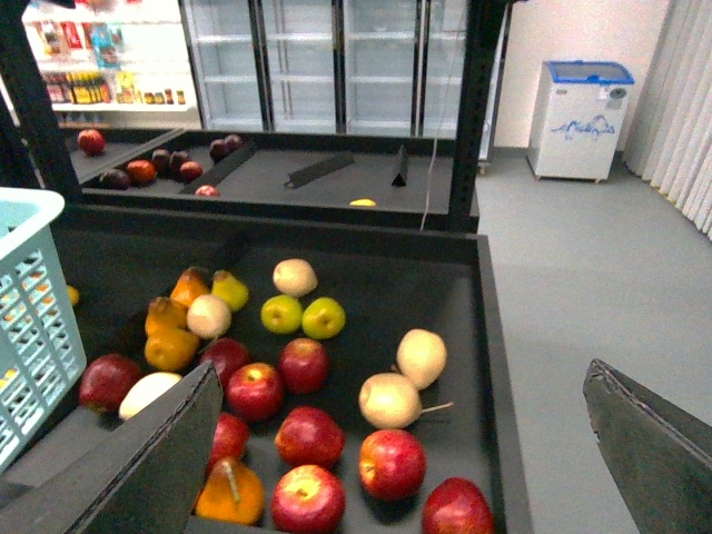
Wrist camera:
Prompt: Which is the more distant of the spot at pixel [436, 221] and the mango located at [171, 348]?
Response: spot at pixel [436, 221]

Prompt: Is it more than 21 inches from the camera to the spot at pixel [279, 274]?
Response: Yes

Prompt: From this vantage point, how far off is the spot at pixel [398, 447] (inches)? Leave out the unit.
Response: 20.2

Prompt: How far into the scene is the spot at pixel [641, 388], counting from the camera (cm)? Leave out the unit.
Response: 8.7

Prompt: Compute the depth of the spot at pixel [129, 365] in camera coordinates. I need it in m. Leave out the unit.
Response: 0.656

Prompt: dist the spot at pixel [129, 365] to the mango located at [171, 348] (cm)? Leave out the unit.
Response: 6.6

